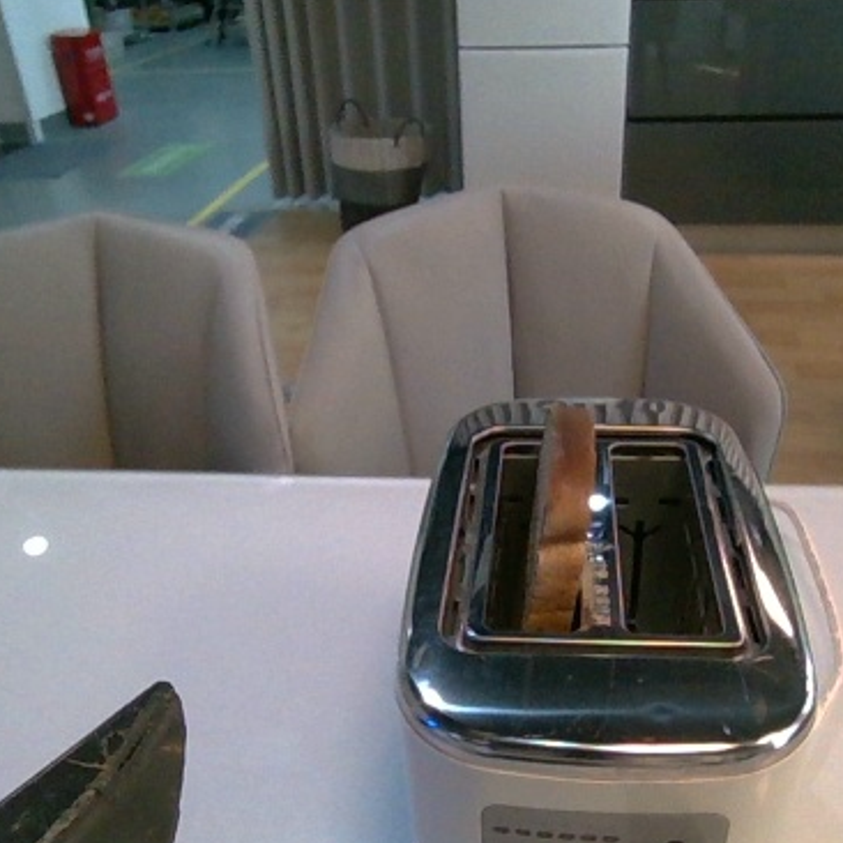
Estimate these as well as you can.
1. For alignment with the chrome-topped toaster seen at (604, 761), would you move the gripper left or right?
right
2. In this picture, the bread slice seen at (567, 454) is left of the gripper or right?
right
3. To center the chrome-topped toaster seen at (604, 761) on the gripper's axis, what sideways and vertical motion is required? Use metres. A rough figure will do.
right by 0.03 metres / down by 0.15 metres
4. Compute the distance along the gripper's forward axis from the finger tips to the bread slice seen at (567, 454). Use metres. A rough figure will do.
roughly 0.27 metres
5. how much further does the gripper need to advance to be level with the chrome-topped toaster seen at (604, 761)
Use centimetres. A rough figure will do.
roughly 14 centimetres
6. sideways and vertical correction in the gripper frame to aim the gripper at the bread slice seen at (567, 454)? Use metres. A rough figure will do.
right by 0.03 metres / down by 0.10 metres
